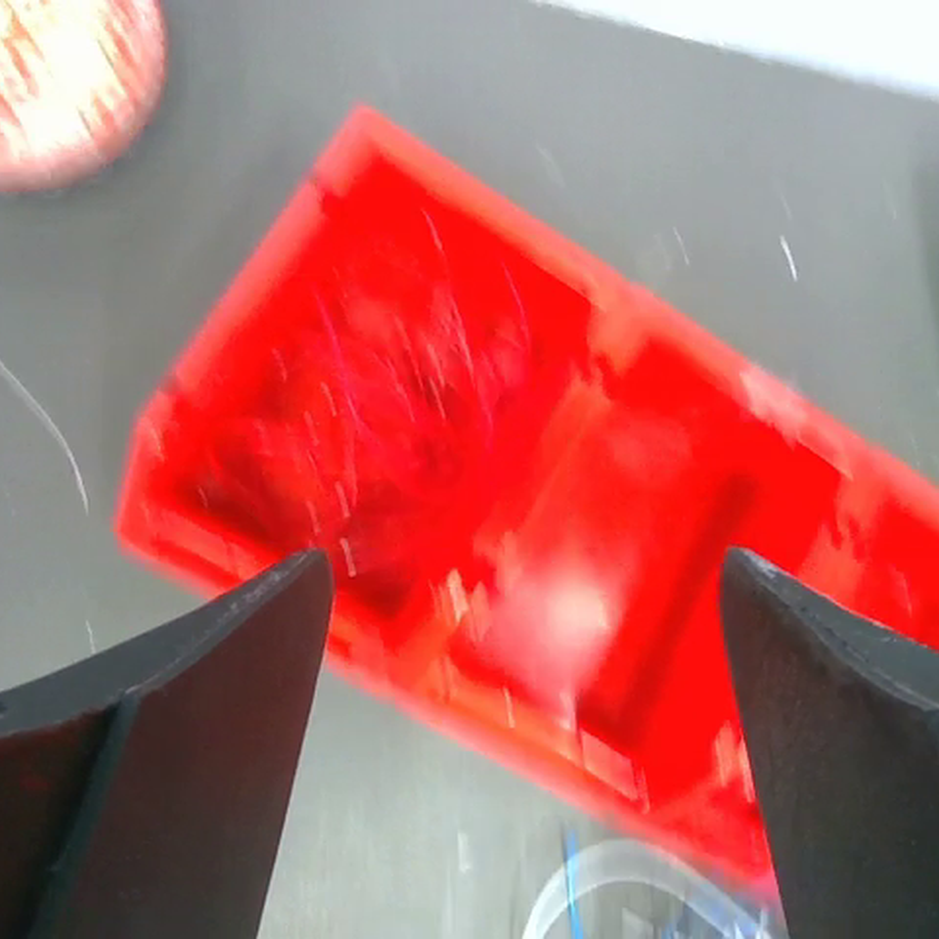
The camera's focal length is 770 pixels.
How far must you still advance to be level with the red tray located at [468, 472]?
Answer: About 13.7 centimetres
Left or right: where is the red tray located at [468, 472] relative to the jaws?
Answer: Left
